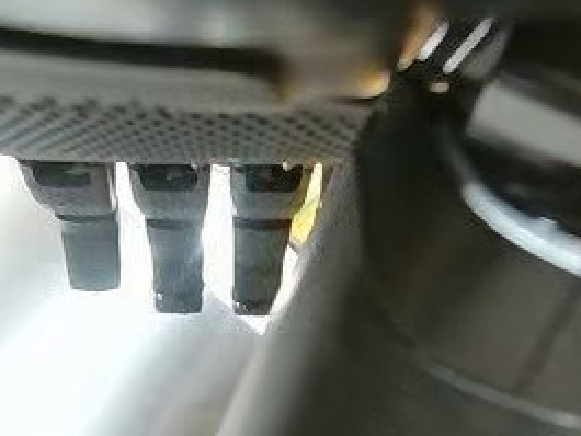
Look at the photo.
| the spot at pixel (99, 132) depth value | 7.4 centimetres |
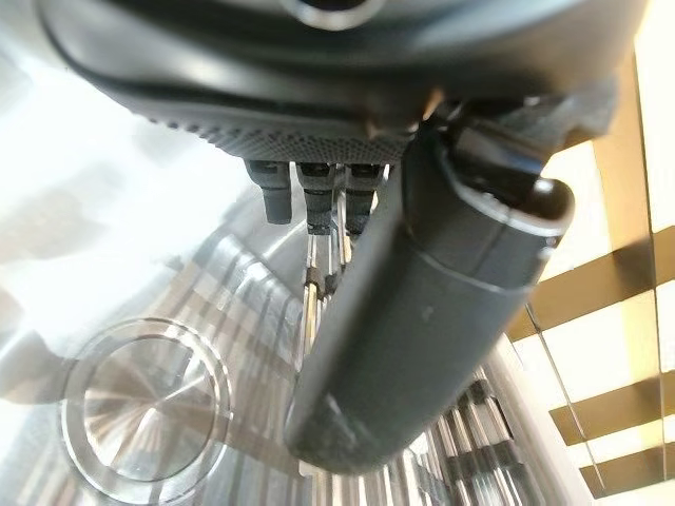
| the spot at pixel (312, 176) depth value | 13.8 centimetres |
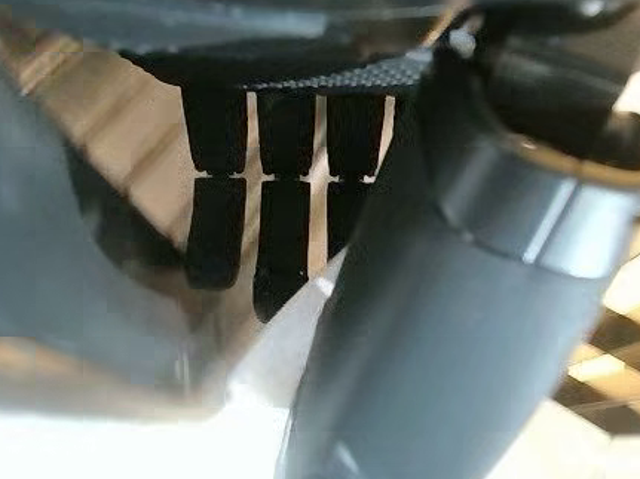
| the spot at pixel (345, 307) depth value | 6.4 centimetres |
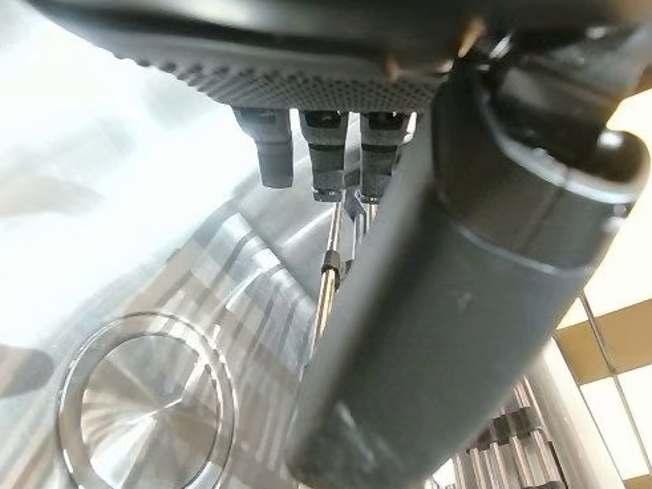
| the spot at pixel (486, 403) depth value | 6.0 centimetres |
